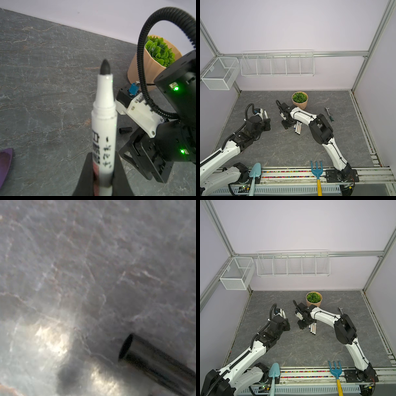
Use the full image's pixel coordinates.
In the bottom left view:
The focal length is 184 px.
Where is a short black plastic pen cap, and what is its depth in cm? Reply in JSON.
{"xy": [158, 366], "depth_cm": 8.4}
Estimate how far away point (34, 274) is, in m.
0.089
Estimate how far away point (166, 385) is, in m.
0.086
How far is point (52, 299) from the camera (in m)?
0.091
